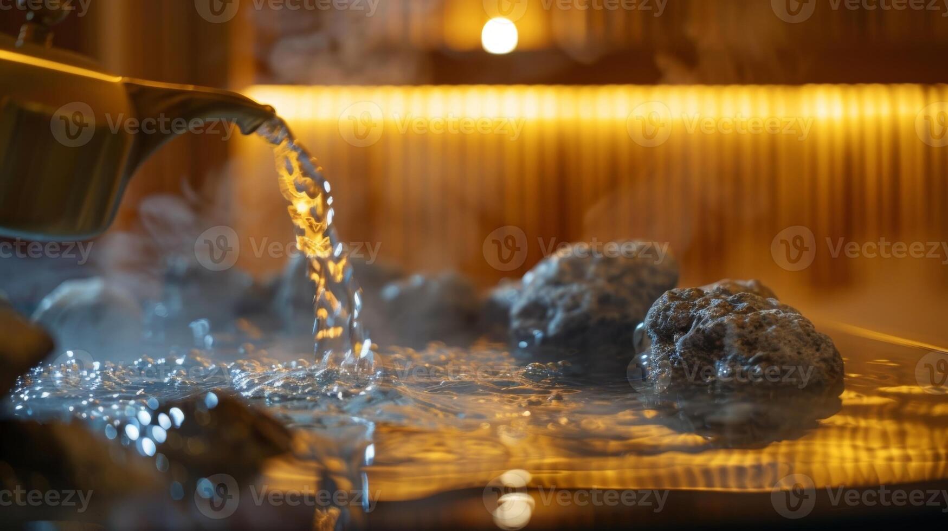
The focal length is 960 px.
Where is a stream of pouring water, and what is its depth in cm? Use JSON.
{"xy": [321, 255], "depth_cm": 53.5}
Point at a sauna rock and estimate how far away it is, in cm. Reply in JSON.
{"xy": [736, 343], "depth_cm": 39.7}
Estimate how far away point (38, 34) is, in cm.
37.8
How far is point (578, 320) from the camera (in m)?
0.537
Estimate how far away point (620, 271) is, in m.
0.558
